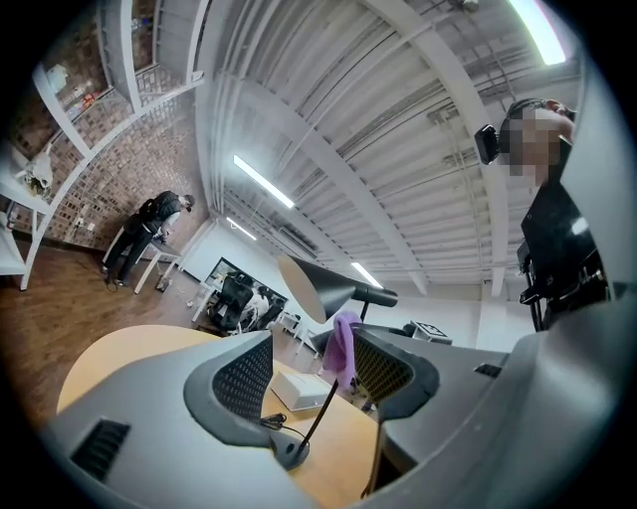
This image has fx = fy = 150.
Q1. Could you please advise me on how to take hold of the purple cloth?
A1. Pinch a loose fold gently

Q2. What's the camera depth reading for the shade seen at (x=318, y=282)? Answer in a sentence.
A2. I'd estimate 0.2 meters.

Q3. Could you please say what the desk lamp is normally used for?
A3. Lighting up a work area

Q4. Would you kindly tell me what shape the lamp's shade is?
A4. Like a cone

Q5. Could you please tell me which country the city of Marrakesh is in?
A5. Marrakesh is in Morocco.

